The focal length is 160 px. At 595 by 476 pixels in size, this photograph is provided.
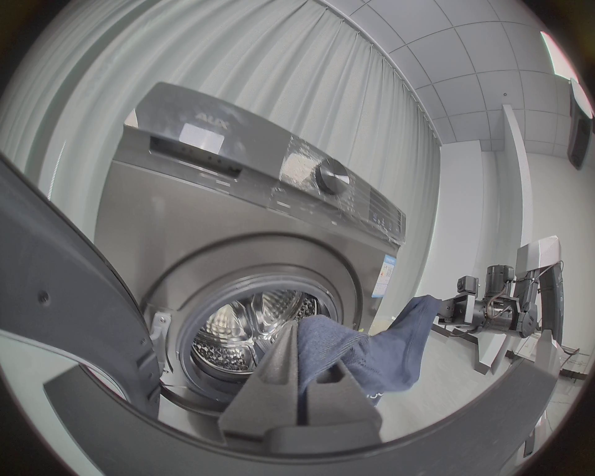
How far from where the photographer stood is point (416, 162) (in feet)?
4.815

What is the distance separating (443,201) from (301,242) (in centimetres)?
276.2

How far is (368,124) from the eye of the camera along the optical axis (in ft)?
3.403

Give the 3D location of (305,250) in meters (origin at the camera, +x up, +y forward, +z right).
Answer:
(-0.022, 0.266, 0.014)

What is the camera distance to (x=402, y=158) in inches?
51.23

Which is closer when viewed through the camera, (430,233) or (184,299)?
(184,299)

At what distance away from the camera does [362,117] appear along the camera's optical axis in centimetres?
99.9

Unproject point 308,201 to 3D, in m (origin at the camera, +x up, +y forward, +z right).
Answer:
(0.054, 0.238, 0.016)

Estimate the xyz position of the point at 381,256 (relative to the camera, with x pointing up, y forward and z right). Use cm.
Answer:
(-4.5, 35.8, 20.2)

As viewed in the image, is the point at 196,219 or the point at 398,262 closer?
the point at 196,219

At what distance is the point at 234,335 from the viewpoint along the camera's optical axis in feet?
1.714

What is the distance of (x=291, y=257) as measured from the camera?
0.258m

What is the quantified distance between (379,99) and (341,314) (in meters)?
1.740

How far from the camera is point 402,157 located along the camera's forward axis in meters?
1.300

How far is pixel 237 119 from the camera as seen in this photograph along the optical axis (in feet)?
0.575

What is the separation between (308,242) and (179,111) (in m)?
0.263

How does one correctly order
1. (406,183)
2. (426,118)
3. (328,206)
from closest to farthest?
(328,206)
(406,183)
(426,118)

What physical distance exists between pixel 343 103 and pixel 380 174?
60.9 cm

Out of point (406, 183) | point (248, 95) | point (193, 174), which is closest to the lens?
point (193, 174)

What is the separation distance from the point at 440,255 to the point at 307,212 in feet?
8.275

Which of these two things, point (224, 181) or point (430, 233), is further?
point (430, 233)

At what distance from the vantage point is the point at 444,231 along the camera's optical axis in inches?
70.49

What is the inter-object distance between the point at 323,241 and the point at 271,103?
85.8 centimetres
